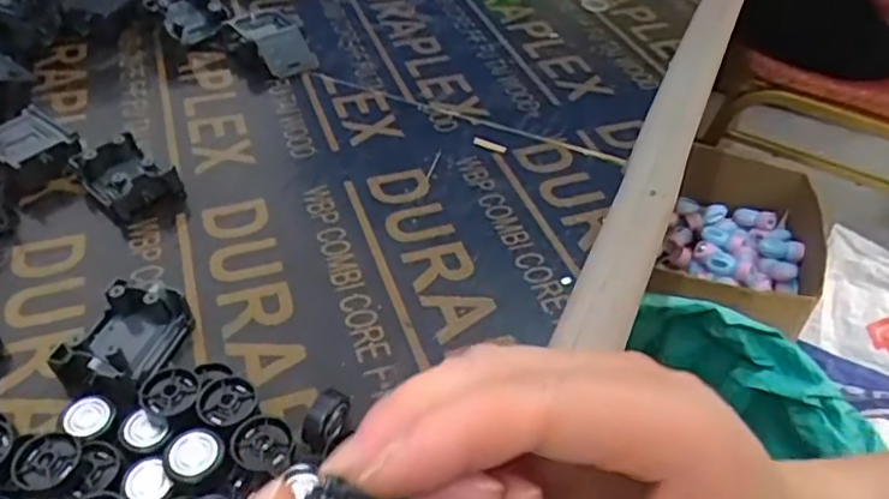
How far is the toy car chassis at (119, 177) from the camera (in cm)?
40.3
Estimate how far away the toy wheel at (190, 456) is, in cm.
27.5
